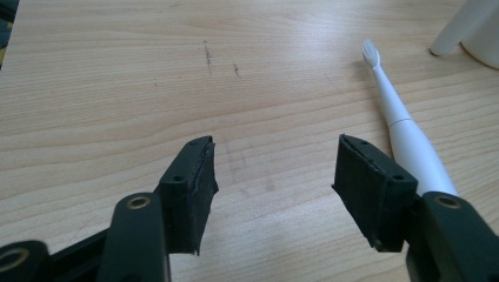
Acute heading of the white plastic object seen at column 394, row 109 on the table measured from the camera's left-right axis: 83°
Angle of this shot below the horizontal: 59°
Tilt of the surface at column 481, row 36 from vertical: 0°
